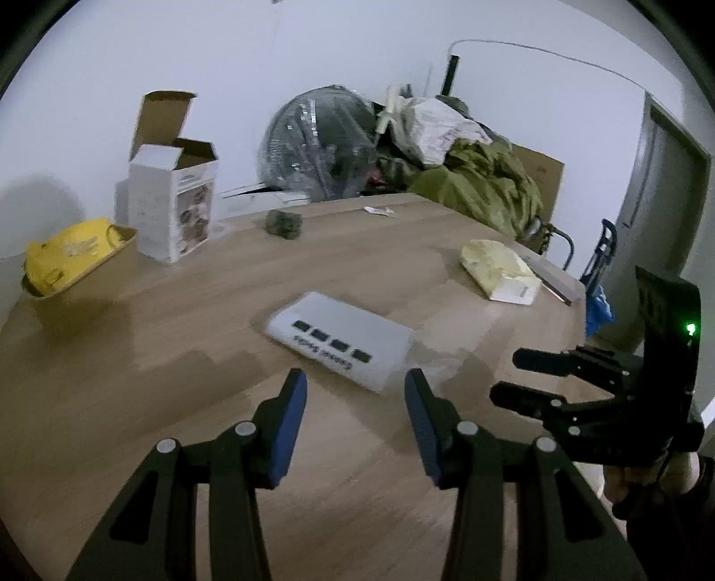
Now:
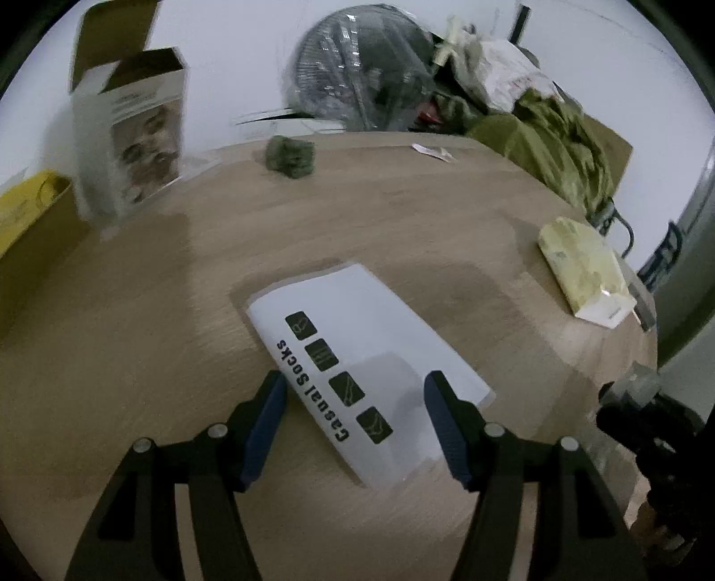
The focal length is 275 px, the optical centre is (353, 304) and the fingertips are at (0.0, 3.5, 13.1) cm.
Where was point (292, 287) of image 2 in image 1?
[294, 307]
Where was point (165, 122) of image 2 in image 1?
[204, 196]
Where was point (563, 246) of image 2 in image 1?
[477, 257]
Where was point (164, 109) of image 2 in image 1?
[205, 187]
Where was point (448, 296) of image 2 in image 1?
[395, 297]
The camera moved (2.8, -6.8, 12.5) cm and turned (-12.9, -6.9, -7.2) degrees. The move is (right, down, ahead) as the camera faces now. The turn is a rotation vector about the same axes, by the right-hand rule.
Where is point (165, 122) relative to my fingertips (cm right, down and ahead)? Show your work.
Same point in image 1: (204, 196)
Lens distortion: too large to triangulate
Depth ~ 15.9 cm
Right of the camera ~ -16.7 cm
Down from the camera ~ -16.2 cm
Offset = (right, down, depth) - fingertips = (-16.7, -16.2, 15.9) - (0.0, 3.5, 13.1) = (-16.7, -19.7, 2.8) cm
Would the fingertips close on that exact spot? no
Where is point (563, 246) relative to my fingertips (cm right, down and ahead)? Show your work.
Same point in image 1: (477, 257)
Lens distortion: too large to triangulate
Depth ~ 22.4 cm
Right of the camera ~ 22.4 cm
Down from the camera ~ -6.2 cm
Offset = (right, down, depth) - fingertips = (22.4, -6.2, 22.4) - (0.0, 3.5, 13.1) = (22.4, -9.7, 9.3) cm
Would the fingertips close on that exact spot? no
